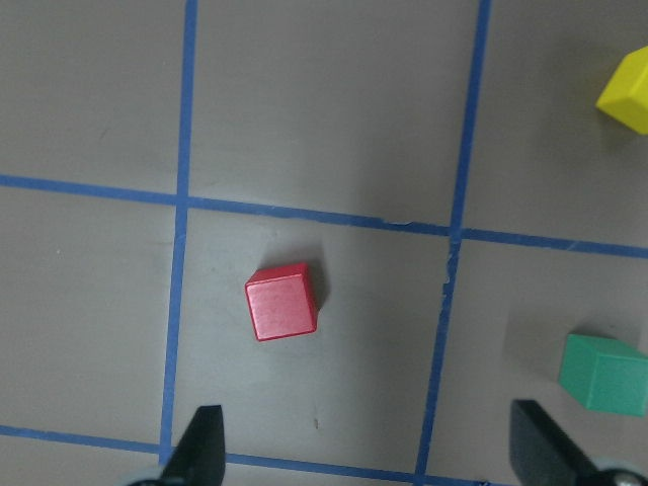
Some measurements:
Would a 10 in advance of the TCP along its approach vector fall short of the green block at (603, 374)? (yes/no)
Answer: No
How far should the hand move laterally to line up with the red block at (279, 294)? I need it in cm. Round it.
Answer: 5 cm left
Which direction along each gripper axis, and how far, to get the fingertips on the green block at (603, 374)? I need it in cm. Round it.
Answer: 20 cm right / 7 cm down / 20 cm forward
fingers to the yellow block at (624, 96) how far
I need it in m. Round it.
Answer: Approx. 0.33 m
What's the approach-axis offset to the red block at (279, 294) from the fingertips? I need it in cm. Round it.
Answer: Approx. 20 cm
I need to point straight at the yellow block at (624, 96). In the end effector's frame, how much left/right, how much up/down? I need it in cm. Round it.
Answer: 21 cm right / 15 cm up
